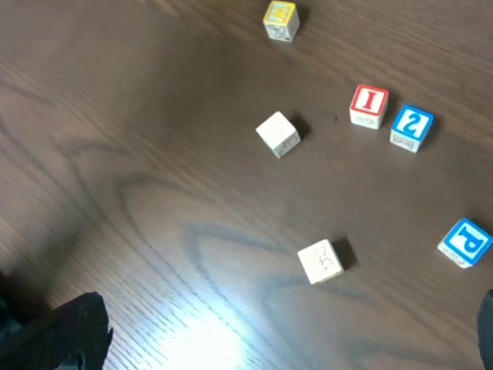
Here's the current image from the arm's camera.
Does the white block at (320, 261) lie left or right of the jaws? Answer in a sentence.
I'm going with right.
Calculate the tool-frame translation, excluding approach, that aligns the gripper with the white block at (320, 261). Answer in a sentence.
Move the gripper 28mm to the right and 130mm down.
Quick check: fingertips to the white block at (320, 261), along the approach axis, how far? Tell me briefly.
202mm from the fingertips.
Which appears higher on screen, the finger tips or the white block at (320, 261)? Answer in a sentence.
In the picture, the white block at (320, 261) appears higher than the finger tips.
